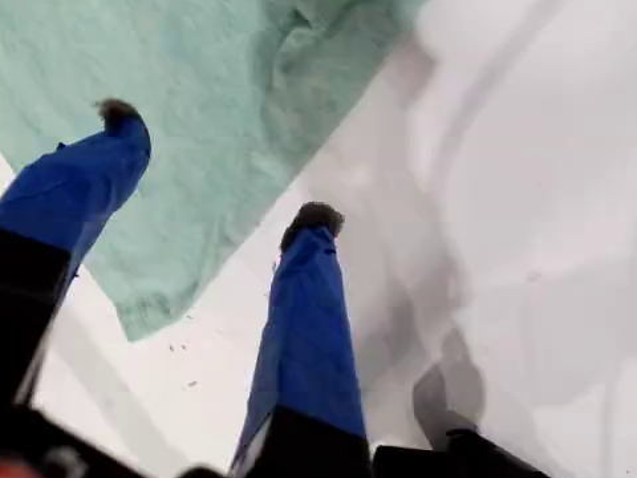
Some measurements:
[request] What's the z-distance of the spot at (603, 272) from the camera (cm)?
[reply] 27.8 cm
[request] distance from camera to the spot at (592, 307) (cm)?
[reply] 28.4 cm
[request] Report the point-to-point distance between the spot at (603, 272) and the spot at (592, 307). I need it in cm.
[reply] 1.6 cm
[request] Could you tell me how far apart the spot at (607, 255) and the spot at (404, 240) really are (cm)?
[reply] 8.5 cm
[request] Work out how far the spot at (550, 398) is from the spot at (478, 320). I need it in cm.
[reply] 4.8 cm
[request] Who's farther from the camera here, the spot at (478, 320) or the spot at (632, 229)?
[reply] the spot at (478, 320)
